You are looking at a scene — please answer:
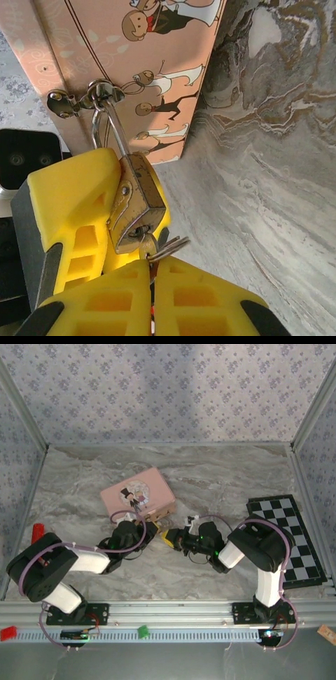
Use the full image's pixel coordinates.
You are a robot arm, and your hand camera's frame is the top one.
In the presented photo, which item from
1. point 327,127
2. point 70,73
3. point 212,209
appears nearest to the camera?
point 327,127

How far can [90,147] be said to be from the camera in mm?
163

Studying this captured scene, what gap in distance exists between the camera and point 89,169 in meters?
0.101

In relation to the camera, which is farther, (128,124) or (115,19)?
(128,124)

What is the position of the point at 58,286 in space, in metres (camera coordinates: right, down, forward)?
(-0.042, 0.046, 0.102)

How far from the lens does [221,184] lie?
0.175 m

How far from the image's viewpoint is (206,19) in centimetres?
11.1

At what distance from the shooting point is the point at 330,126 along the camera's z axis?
0.090 metres

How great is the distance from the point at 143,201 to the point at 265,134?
6.6 centimetres

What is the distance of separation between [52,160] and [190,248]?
15.3 cm

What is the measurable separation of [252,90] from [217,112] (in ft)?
0.123

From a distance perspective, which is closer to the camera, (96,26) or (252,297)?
(252,297)

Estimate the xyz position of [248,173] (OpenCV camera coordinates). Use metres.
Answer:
(0.041, 0.003, 0.142)

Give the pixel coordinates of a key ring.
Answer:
(169, 245)

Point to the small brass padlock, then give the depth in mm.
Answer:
[139, 201], 91 mm

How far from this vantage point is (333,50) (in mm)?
85

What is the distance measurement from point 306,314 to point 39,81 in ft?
0.488

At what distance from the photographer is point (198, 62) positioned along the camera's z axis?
131 mm

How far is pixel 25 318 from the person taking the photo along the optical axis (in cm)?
12.3
